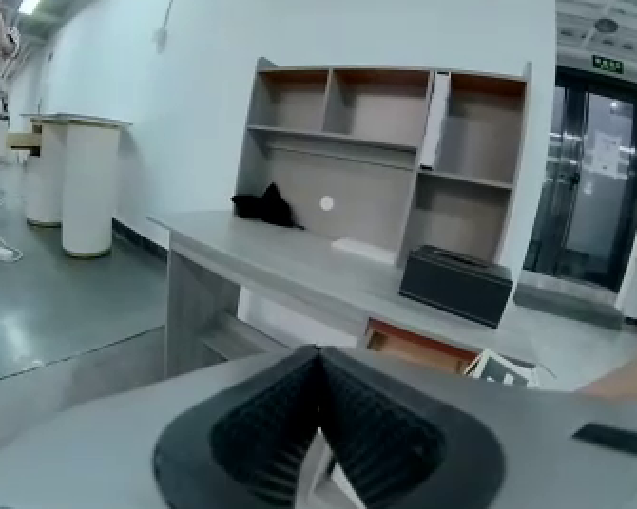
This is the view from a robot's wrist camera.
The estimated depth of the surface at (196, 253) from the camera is 0.8 m.
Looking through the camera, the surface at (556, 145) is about 2.5 m away.
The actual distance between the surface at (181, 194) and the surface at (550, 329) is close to 3.2 m.
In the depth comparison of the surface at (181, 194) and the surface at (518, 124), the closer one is the surface at (518, 124).
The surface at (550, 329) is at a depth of 2.3 m.
